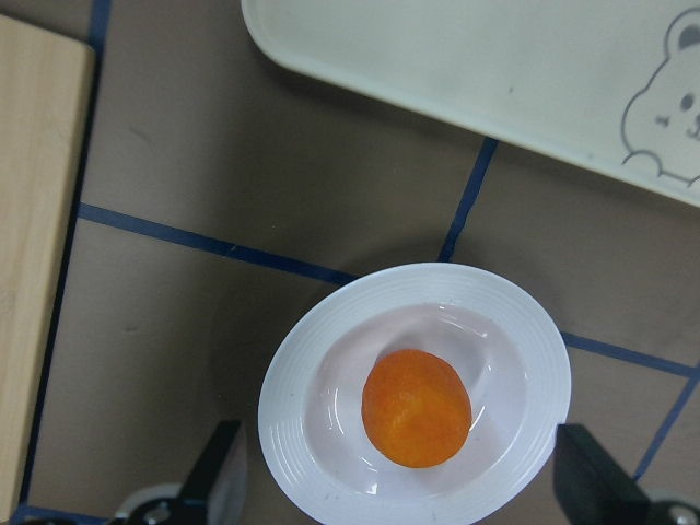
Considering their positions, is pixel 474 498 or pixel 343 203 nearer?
pixel 343 203

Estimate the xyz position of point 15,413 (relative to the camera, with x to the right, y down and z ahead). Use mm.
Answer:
(-226, 100, 338)

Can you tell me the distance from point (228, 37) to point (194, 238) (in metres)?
0.124

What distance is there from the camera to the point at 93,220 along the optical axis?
31.6 cm

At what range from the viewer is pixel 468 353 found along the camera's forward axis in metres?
0.374

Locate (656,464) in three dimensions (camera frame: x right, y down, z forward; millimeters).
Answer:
(267, 176, 444)

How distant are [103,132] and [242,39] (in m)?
0.099

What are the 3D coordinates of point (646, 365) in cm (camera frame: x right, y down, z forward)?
(23.8, 8.2, 40.9)

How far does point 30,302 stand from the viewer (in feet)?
1.036

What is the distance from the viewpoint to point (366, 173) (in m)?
0.330

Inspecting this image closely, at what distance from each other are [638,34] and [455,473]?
0.336 m

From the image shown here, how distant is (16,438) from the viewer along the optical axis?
344 mm

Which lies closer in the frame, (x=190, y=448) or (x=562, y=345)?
(x=562, y=345)

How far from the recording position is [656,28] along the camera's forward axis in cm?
32.2

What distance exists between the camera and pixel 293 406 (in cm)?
34.7

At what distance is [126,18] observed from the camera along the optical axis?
0.283 m

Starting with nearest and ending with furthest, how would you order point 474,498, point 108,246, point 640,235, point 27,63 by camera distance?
1. point 27,63
2. point 108,246
3. point 640,235
4. point 474,498

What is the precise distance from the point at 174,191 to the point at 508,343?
247 mm

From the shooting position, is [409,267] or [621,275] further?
[621,275]

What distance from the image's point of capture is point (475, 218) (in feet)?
1.147

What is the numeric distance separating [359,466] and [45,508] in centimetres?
23.6

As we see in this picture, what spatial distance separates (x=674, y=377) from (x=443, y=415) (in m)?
0.235

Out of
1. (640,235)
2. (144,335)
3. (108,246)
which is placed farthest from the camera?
(640,235)
